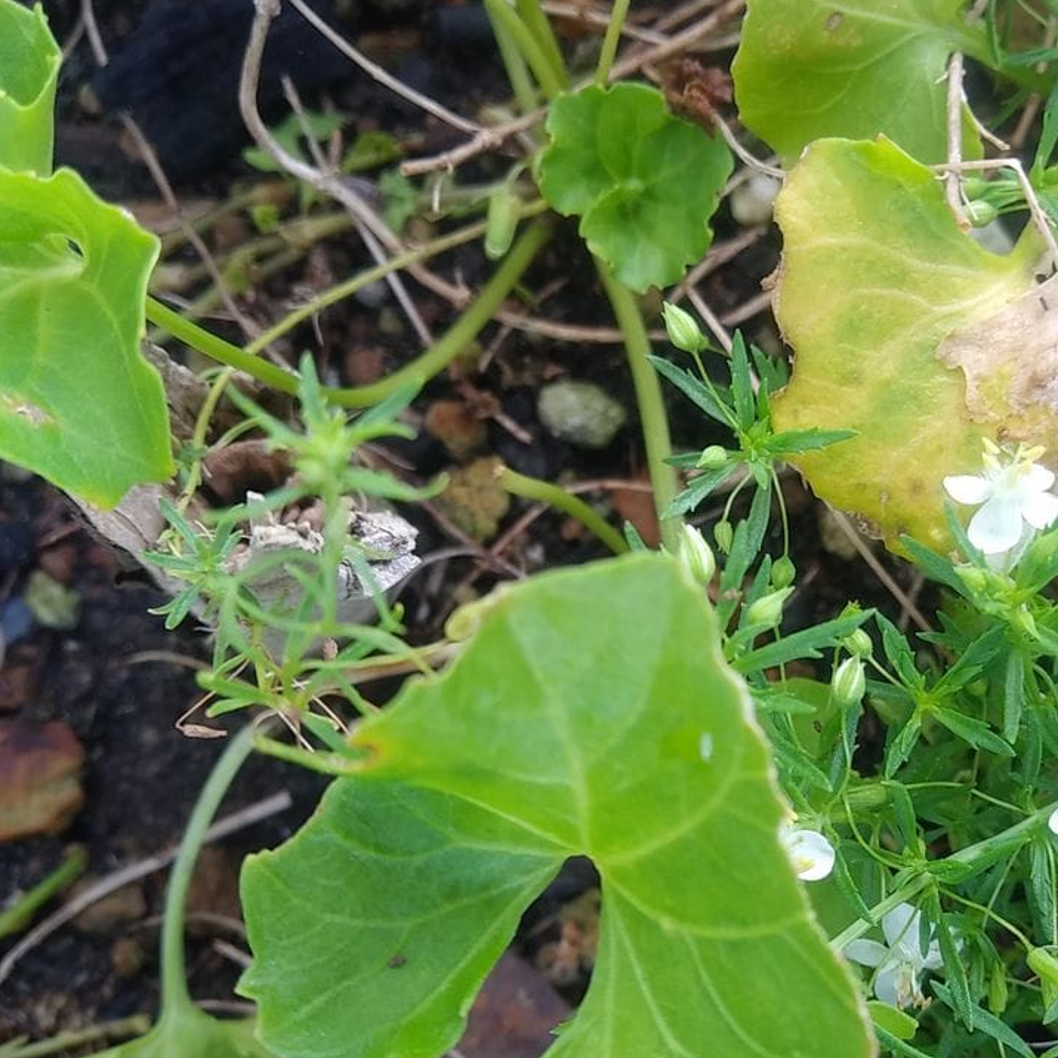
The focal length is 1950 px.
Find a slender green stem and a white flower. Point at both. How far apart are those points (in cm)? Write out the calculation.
Slender green stem: pixel (187, 872), depth ~ 23.0 cm
White flower: pixel (1008, 502), depth ~ 18.8 cm
Offset in the image plane ~ 10.0 cm
Depth offset = 23.0 - 18.8 = 4.2 cm
Distance = sqrt(offset in the image plane**2 + depth offset**2) = sqrt(10.0**2 + 4.2**2) = 10.8 cm
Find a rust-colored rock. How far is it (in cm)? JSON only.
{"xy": [18, 782], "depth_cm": 23.9}
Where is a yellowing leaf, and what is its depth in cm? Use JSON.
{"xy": [924, 342], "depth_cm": 20.5}
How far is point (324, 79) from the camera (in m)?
0.250
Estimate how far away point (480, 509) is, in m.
0.245
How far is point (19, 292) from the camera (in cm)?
19.3
